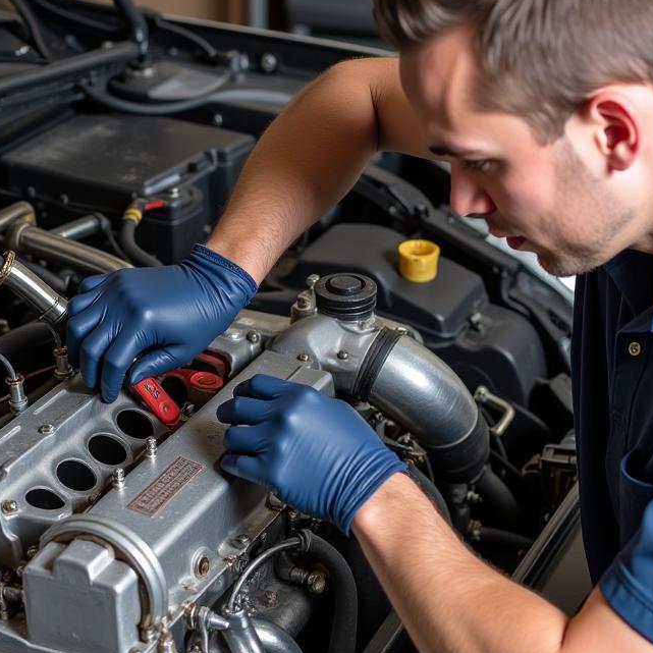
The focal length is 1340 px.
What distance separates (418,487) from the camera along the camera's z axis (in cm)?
129

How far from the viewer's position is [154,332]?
1.43 meters

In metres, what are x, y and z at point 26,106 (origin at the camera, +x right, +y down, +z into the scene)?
(-0.46, -0.34, 2.07)

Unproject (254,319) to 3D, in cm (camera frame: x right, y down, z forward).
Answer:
(-9, -1, 160)

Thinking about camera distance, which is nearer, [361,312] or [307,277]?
[361,312]

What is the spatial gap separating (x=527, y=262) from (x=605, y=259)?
2.89ft

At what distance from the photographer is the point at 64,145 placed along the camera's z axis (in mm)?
2049

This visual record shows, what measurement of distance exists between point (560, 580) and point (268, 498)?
36cm

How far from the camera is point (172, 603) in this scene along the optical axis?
1.22 metres

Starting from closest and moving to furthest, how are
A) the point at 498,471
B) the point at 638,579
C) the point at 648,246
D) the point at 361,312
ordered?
the point at 638,579
the point at 648,246
the point at 361,312
the point at 498,471

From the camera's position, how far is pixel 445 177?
7.31ft

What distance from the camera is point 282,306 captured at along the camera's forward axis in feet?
6.14

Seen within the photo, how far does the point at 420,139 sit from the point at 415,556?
657 millimetres

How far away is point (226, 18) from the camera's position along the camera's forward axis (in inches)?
199

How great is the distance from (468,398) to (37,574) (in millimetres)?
592

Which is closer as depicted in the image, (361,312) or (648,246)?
(648,246)

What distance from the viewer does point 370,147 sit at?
172 cm

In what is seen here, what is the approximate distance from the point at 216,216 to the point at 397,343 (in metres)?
0.64

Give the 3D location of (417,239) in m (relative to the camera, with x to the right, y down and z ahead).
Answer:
(0.14, -0.13, 2.01)

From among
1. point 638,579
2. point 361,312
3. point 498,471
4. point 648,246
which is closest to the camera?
point 638,579

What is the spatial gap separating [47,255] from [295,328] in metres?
0.41

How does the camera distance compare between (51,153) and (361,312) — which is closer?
(361,312)

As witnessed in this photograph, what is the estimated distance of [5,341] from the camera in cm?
155
